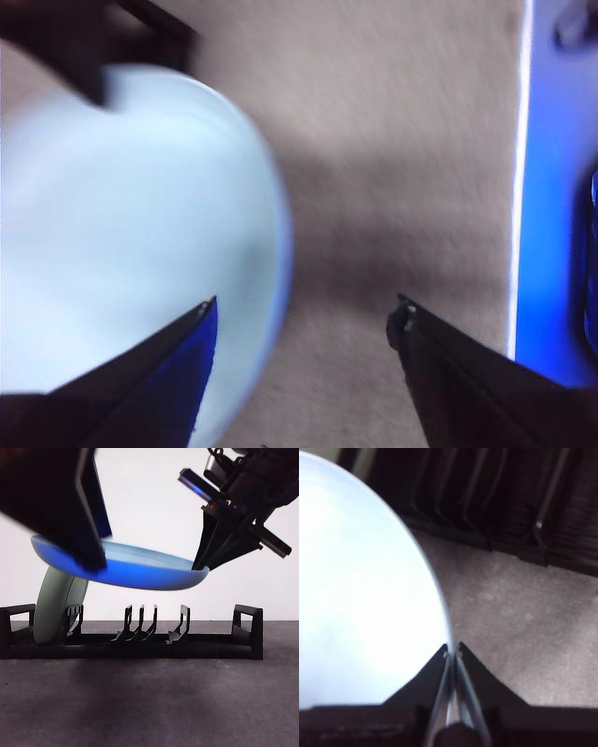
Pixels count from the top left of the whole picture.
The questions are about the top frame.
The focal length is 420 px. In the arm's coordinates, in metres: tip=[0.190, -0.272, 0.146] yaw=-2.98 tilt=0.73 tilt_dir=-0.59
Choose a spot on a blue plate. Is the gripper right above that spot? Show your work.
Blue plate: at (122, 234)
Spot straight below the gripper: (439, 292)
Offset right in the picture: about -0.158 m
Offset up in the picture: about 0.036 m
Picture right, in the arm's axes = (cos(yaw), sin(yaw)) = (cos(-2.98), sin(-2.98)) = (-0.987, -0.161)
Picture up, in the arm's axes = (-sin(yaw), cos(yaw)) = (0.161, -0.987)
Move = offset right * picture right + offset up * picture up = -0.158 * (-0.987, -0.161) + 0.036 * (0.161, -0.987) = (0.162, -0.010) m
Target = tip + move = (0.190, -0.272) + (0.162, -0.010) = (0.352, -0.282) m
Distance to move = sqrt(0.162^2 + (-0.010)^2) = 0.162 m
Lined up (within 0.02 m)? 0.162 >= 0.02, so no
